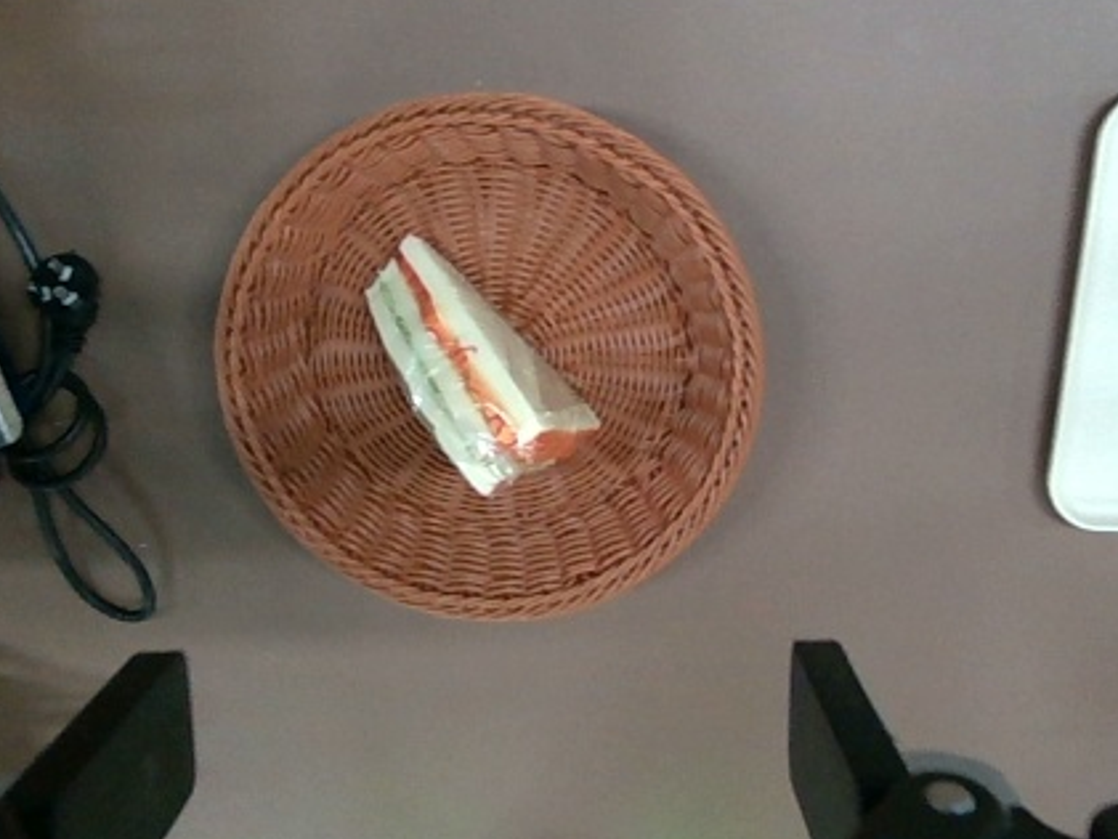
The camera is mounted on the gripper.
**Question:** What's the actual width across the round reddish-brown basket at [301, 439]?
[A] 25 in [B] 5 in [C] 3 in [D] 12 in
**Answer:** [D]

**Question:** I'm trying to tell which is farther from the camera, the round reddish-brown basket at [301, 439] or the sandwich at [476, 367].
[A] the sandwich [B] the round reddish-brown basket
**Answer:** [B]

